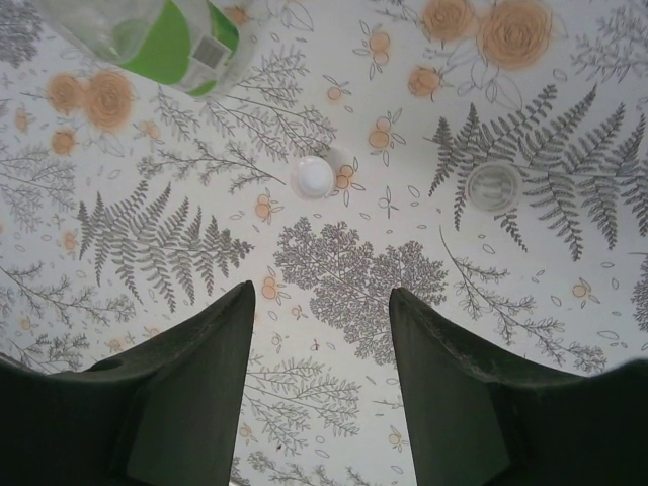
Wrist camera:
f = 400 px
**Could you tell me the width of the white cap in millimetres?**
30 millimeters

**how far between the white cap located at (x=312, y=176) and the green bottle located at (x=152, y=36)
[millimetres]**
120 millimeters

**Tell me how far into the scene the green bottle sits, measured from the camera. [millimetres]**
190 millimeters

